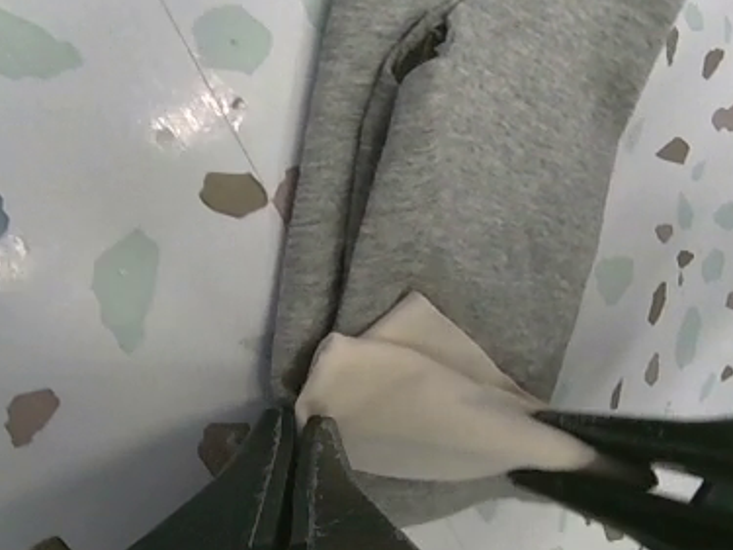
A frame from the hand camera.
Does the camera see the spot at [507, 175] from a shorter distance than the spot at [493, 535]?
Yep
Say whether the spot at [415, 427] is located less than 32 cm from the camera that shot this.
Yep
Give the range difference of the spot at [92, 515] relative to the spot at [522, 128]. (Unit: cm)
-4.0 cm
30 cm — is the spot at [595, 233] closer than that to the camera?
Yep
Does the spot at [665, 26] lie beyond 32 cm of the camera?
Nope
